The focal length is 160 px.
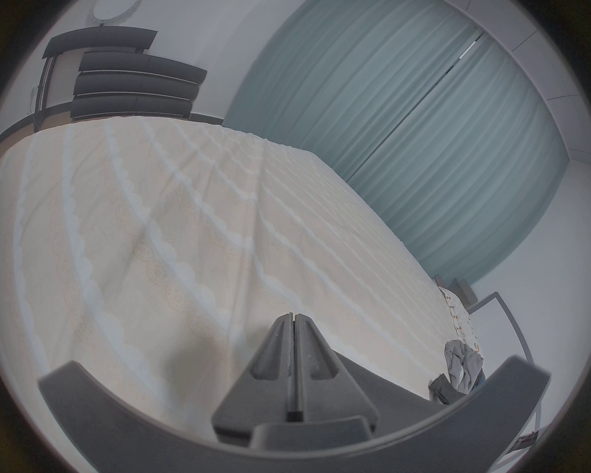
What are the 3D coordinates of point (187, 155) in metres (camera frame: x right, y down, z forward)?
(-0.193, -0.145, 0.233)

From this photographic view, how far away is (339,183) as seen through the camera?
88.2cm

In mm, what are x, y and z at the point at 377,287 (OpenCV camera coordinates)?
(191, 118, 336)

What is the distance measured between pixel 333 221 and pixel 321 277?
21.6cm

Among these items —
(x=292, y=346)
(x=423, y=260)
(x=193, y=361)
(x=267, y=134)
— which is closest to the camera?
(x=292, y=346)

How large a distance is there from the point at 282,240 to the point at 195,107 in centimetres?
208.0

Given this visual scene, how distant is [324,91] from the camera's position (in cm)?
109.9

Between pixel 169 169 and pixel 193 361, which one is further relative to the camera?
pixel 169 169

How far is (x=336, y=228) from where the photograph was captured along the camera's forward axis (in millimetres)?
397

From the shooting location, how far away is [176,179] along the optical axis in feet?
0.62

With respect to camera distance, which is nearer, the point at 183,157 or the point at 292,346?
the point at 292,346

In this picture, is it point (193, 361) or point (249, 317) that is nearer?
point (193, 361)

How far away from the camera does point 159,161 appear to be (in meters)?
0.18

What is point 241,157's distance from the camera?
35.3 centimetres

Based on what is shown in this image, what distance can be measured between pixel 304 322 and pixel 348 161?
1.44 metres

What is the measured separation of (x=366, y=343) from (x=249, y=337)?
0.602ft

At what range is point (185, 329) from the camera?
100mm

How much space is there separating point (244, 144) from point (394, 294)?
601 mm

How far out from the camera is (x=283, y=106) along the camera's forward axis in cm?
130.8

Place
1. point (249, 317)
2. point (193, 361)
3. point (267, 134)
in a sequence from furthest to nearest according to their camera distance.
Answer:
point (267, 134) > point (249, 317) > point (193, 361)

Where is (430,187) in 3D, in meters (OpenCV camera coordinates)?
(1.104, -0.401, 1.028)

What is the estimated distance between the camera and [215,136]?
0.35m

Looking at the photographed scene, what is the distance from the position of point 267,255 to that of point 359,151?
4.459 feet
